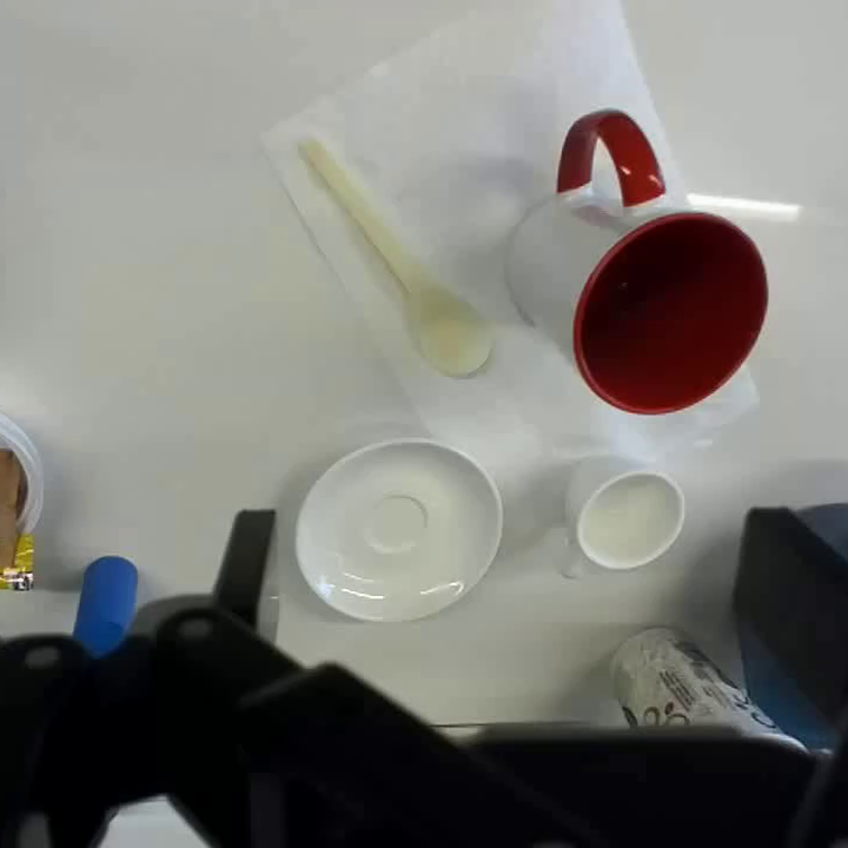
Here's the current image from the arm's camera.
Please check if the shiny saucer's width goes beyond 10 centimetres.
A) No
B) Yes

B)

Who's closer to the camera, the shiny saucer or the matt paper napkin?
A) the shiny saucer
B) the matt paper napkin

B)

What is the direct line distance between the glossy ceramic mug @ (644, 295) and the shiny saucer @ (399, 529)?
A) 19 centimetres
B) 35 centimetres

A)

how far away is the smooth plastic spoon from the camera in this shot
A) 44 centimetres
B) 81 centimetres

A)

